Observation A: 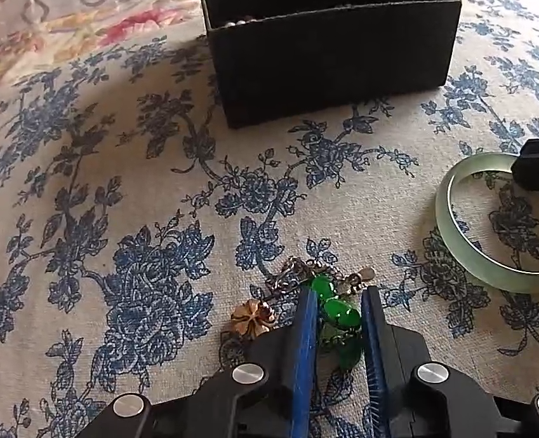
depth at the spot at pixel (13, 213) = 182 mm
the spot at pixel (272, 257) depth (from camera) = 148 mm
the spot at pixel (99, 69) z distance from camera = 265 mm
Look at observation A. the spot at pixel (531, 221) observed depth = 140 mm
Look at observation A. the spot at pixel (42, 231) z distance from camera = 172 mm
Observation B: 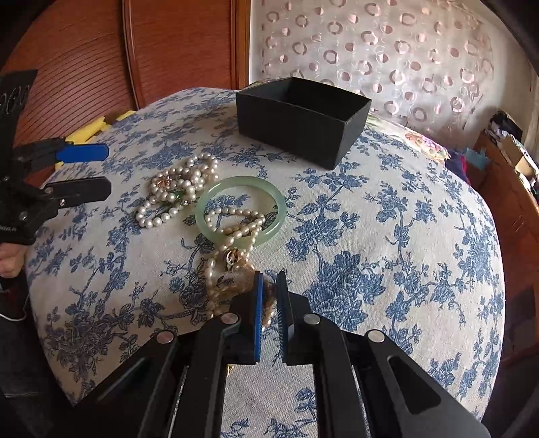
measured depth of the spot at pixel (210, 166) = 194 mm
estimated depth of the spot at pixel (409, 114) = 1402 mm
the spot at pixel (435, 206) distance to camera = 180 mm
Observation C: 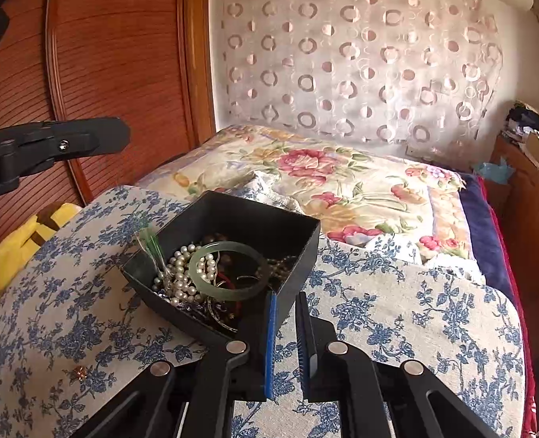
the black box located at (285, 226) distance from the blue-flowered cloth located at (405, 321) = 143 mm
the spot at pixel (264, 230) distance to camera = 239 mm
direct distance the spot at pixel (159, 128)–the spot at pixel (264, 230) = 1090 mm
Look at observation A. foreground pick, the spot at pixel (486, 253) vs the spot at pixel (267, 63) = the spot at pixel (486, 253)
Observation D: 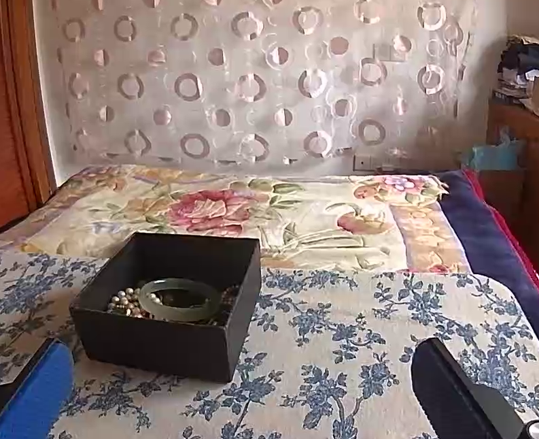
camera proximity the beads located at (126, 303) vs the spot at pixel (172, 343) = the spot at pixel (172, 343)
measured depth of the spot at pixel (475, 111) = 2011 mm
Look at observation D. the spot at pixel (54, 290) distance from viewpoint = 407 mm
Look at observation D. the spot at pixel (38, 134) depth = 2150 mm
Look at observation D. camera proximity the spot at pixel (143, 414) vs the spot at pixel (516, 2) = the spot at pixel (143, 414)
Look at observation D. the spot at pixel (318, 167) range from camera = 2238 mm
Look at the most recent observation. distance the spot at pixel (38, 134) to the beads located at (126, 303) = 2259 mm
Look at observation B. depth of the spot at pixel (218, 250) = 141 mm
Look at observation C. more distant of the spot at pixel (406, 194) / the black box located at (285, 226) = the spot at pixel (406, 194)
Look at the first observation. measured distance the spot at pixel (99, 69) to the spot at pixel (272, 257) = 219 mm
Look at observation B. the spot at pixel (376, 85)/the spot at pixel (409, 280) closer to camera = the spot at pixel (409, 280)
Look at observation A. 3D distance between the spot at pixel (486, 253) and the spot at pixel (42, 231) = 202 mm
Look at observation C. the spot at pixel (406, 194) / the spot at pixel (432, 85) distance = 1180 mm
